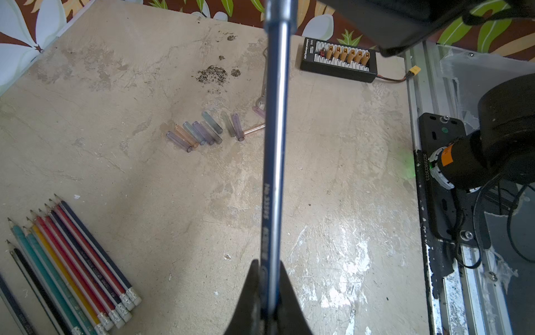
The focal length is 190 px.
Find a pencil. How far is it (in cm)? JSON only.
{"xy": [132, 294], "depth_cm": 21.7}
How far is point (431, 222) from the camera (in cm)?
26.3
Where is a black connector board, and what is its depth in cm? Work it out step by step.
Pixel: (322, 60)
Edge pixels: (302, 53), (376, 67)
Apparent size = √((376 - 302)² + (67 - 53)²) = 75 px
Actual size ≈ 14.3 cm
Depth = focal length × actual size / apparent size = 190 × 14.3 / 75 = 36.2 cm
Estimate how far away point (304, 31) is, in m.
0.465
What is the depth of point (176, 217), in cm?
25.5
